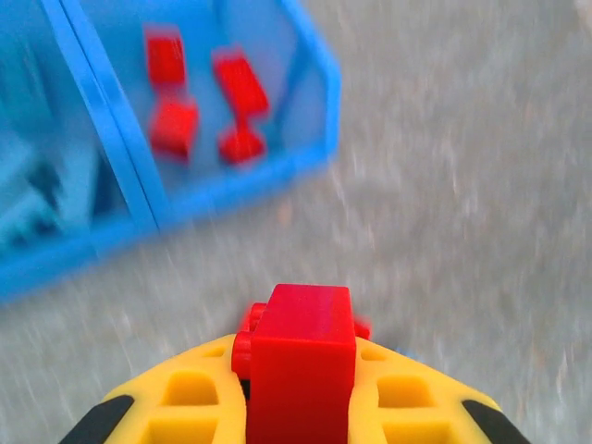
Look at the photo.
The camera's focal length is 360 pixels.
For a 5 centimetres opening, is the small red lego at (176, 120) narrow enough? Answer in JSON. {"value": true}
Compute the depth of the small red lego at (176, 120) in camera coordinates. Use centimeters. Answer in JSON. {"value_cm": 29.9}
